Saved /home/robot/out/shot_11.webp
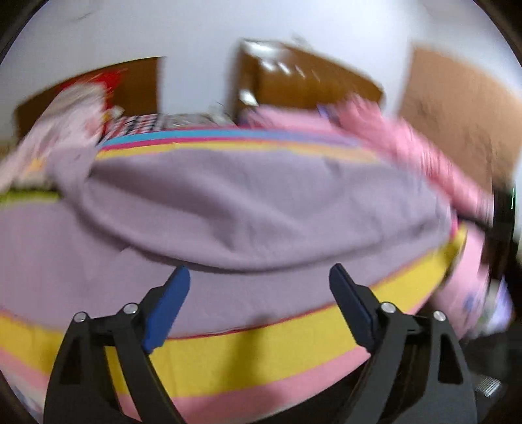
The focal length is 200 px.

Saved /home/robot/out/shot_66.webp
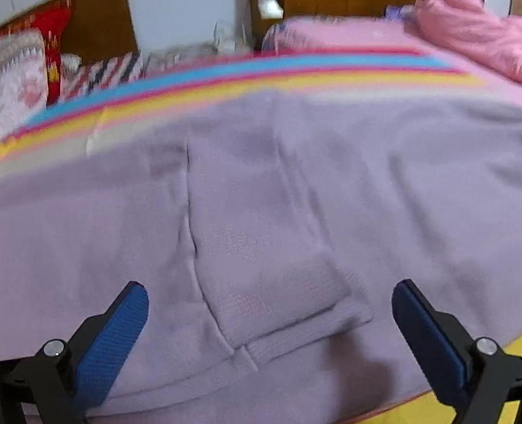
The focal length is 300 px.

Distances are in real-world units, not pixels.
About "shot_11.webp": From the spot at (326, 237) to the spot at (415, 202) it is 27.6 centimeters.
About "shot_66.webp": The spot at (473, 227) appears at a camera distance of 16.4 centimeters.
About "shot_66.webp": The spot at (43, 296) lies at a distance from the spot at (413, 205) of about 23.8 centimeters.
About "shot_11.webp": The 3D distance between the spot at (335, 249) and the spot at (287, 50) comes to 169.5 centimeters.
